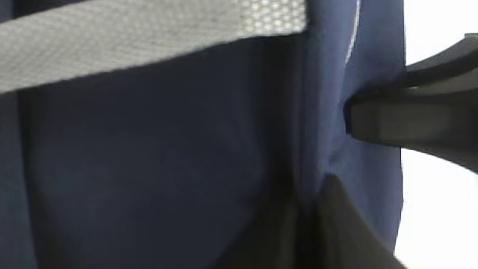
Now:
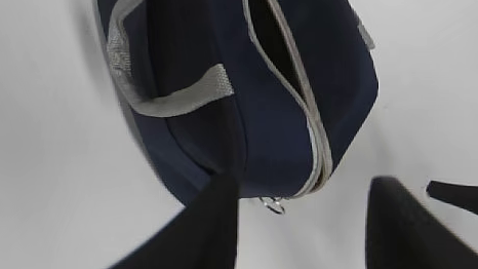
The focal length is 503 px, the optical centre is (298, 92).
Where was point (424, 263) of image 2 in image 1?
on the gripper
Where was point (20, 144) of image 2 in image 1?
out of view
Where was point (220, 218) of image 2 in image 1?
on the gripper
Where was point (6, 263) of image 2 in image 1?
out of view
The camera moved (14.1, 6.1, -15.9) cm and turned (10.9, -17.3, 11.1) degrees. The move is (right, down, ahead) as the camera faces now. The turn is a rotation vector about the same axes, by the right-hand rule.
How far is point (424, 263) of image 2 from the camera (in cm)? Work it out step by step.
In image 1: it moves with the camera, so can't triangulate
Depth by eye ≈ 8.0 cm
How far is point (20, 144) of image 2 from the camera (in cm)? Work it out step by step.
In image 1: out of view, so can't triangulate
Depth by eye ≈ 44.1 cm
